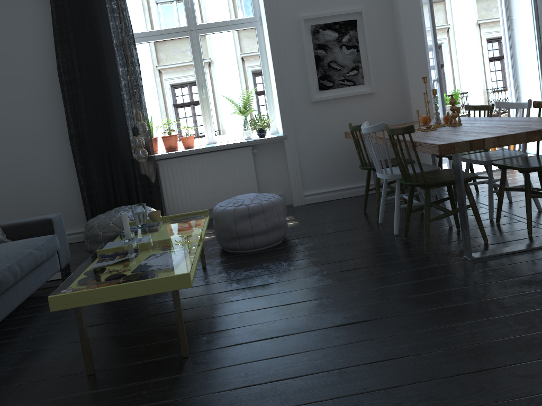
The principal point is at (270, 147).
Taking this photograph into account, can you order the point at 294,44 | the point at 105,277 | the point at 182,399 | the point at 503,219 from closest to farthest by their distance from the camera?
the point at 182,399
the point at 503,219
the point at 294,44
the point at 105,277

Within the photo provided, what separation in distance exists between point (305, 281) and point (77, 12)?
136 inches

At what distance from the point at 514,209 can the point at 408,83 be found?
1.72 metres

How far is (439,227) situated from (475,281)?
1046 millimetres

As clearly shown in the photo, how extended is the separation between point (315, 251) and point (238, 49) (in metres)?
2.81

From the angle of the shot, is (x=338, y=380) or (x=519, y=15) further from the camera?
(x=519, y=15)

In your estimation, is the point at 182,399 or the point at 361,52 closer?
the point at 182,399

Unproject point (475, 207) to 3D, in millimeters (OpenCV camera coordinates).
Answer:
(1308, 385, 2987)

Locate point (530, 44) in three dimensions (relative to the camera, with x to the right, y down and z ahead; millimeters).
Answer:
(8076, -3219, 14499)

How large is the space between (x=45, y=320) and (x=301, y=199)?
2.78 m

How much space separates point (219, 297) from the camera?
275cm

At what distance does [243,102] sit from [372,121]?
1464 millimetres

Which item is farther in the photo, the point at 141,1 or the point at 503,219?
the point at 141,1

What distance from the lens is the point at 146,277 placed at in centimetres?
899

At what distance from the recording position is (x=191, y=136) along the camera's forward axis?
5.03 meters

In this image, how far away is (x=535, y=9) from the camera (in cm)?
494

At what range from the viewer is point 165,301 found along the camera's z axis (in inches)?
110

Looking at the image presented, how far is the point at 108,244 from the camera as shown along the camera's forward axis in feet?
30.1

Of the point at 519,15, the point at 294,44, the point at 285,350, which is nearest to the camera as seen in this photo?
the point at 285,350

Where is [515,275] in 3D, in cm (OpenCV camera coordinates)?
(128, 67, 243)

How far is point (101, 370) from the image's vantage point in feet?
6.86

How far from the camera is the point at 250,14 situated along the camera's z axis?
5.30 meters

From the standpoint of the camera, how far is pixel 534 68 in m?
14.2
